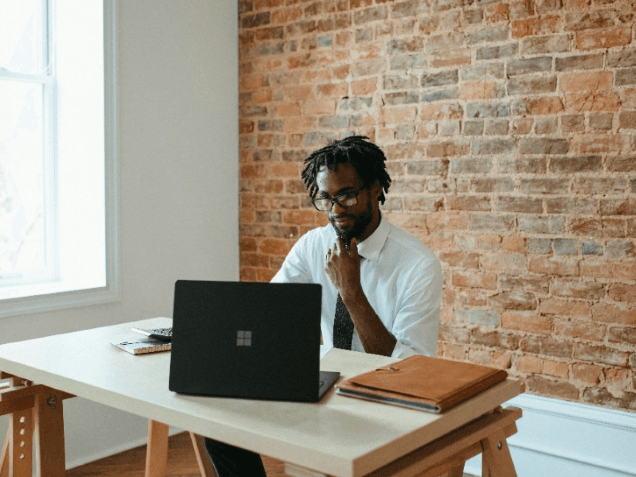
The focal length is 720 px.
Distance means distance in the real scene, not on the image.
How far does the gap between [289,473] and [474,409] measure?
190 centimetres

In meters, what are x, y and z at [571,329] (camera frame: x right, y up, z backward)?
(1.02, -0.37, -2.89)

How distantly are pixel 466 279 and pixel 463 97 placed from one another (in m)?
0.80

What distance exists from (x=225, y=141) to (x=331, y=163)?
1.69 m

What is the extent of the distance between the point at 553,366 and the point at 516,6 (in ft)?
4.91

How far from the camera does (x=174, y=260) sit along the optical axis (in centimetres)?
378

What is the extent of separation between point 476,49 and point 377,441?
2227 millimetres

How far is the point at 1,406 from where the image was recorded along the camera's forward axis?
2.00 m

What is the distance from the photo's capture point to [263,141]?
13.0ft

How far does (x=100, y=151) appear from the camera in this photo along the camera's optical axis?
341cm

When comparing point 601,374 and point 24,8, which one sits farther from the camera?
point 24,8

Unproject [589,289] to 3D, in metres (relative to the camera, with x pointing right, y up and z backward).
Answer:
(1.08, -0.20, -2.84)

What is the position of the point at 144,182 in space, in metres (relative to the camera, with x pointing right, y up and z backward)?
(-0.87, 0.28, -3.60)

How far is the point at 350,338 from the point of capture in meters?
2.40

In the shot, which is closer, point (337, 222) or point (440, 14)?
point (337, 222)

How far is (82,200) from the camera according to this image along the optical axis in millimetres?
3465

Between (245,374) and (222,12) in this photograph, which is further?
(222,12)

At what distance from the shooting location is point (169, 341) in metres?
2.04

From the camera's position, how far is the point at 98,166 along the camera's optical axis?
341 cm

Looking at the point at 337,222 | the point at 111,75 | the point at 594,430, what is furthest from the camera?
the point at 111,75

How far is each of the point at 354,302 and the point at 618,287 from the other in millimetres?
1156

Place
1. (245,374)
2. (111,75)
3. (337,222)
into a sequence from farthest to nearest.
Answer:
(111,75), (337,222), (245,374)

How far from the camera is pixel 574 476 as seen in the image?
296 cm
